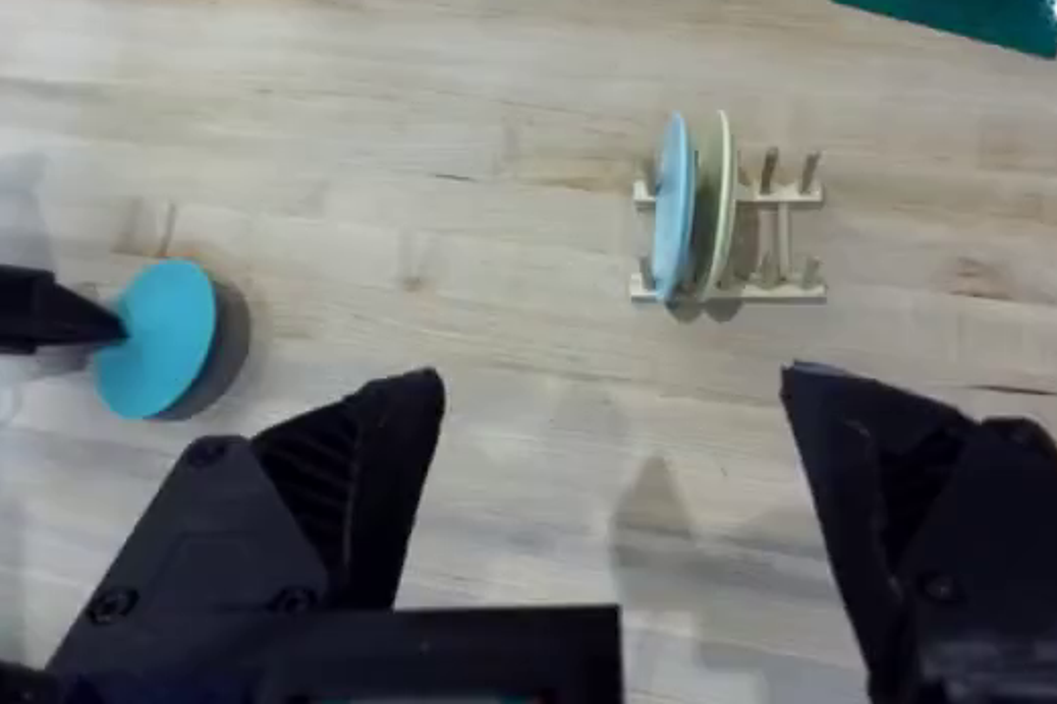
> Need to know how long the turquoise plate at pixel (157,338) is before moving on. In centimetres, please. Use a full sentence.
Measured end to end, the turquoise plate at pixel (157,338) is approximately 11.5 centimetres.
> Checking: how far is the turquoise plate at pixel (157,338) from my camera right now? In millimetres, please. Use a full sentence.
The estimated depth of the turquoise plate at pixel (157,338) from the camera is 526 millimetres.
